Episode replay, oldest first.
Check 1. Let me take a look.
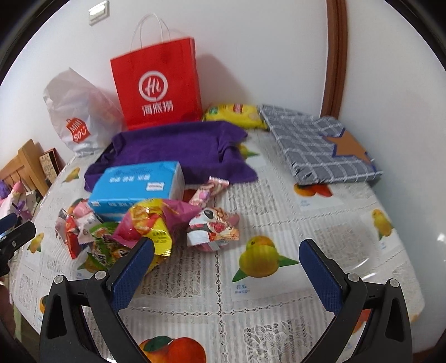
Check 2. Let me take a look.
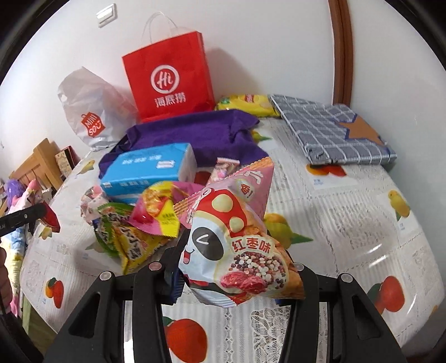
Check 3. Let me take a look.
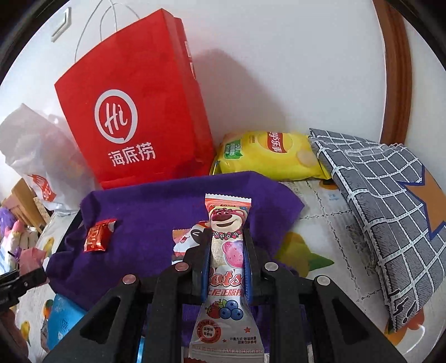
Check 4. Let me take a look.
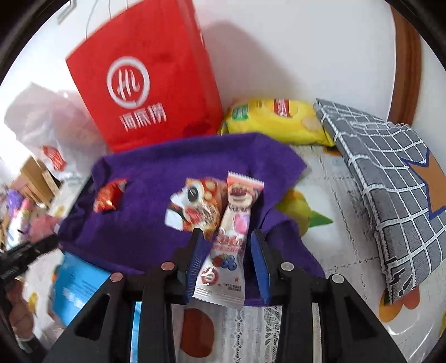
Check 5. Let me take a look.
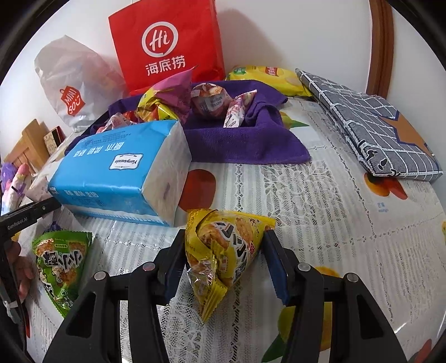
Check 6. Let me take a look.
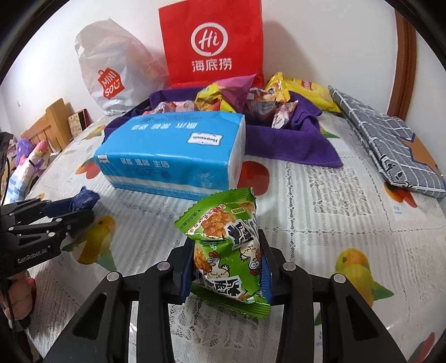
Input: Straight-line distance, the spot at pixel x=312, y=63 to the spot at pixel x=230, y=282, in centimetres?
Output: It's about 52.7 centimetres.
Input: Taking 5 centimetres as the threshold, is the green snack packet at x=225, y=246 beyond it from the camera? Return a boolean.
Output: true
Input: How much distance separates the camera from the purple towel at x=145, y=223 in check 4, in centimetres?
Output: Maybe 20.7 centimetres.
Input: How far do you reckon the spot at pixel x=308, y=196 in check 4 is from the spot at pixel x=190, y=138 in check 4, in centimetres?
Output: ~18.8 centimetres
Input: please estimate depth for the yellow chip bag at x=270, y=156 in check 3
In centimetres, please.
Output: Estimated at 25.2 centimetres.
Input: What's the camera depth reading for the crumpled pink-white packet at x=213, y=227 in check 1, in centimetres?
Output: Somewhere near 17.5 centimetres.
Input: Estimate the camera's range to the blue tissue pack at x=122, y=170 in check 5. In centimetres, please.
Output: About 10.3 centimetres from the camera.
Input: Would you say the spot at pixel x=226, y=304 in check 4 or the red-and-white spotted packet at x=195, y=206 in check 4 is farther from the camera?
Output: the red-and-white spotted packet at x=195, y=206 in check 4
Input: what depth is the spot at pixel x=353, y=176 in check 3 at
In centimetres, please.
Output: About 17.3 centimetres from the camera.
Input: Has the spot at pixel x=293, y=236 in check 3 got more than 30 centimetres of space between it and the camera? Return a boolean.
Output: false
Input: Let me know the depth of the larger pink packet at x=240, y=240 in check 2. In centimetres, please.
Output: Depth: 6.9 centimetres.
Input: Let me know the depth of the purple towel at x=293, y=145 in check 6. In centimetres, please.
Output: Its depth is about 18.7 centimetres.
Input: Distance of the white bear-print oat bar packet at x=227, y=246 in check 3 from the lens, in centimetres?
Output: About 10.3 centimetres from the camera.
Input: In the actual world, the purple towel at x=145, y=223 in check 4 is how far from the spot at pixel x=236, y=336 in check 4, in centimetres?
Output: ~17.3 centimetres
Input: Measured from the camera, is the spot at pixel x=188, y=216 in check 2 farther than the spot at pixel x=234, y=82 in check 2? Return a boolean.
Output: false
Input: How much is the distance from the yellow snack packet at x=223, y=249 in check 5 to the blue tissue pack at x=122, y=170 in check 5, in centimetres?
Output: Close to 8.5 centimetres.
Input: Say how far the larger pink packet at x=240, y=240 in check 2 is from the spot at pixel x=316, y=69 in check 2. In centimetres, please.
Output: That's roughly 64.5 centimetres.
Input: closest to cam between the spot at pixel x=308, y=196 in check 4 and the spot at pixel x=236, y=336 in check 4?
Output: That would be the spot at pixel x=236, y=336 in check 4.
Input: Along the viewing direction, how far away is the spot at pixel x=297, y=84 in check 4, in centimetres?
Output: About 28.1 centimetres from the camera.
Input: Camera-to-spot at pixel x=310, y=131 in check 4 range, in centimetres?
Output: About 23.5 centimetres from the camera.
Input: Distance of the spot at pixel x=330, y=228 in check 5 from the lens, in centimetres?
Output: Roughly 12.2 centimetres from the viewpoint.
